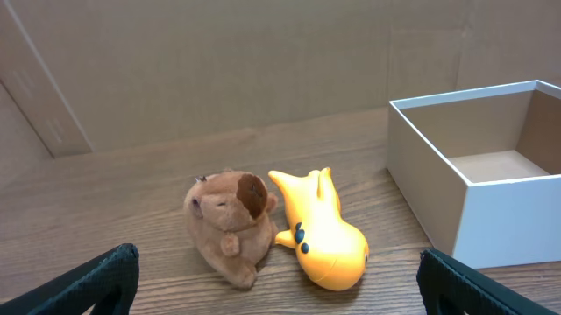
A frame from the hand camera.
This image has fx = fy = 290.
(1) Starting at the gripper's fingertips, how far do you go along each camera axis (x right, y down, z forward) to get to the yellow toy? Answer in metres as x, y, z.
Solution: (0.040, 0.036, 0.143)
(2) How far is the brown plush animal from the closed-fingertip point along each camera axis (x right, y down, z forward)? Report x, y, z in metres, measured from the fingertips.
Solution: (-0.045, 0.007, 0.152)
